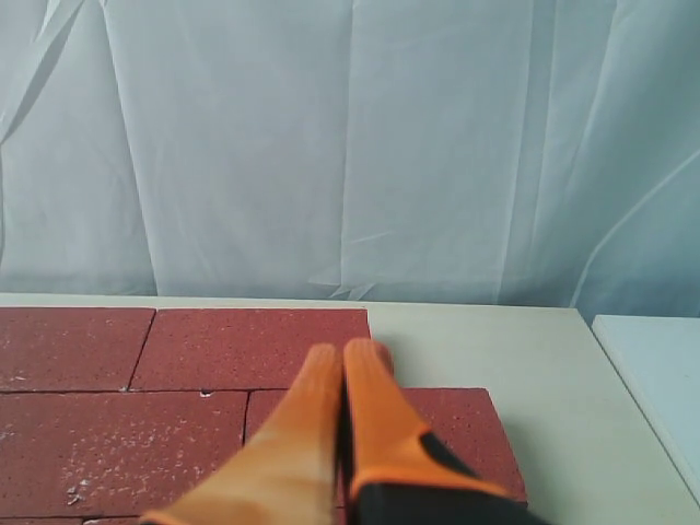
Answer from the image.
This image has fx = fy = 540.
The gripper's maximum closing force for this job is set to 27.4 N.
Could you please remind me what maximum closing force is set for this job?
The maximum closing force is set to 27.4 N.
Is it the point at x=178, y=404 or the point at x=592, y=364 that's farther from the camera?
The point at x=592, y=364.
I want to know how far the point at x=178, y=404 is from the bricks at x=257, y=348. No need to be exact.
About 4 inches.
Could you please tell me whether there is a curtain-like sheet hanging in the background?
Yes, a pale sheet hangs across the background.
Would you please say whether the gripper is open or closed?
It appears closed.
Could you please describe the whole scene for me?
Orange and black gripper fingers reach in over red, brick-like blocks laid in staggered rows on a pale surface. A light bluish-grey sheet with creases hangs behind them. Part of another flat white surface is visible on the right.
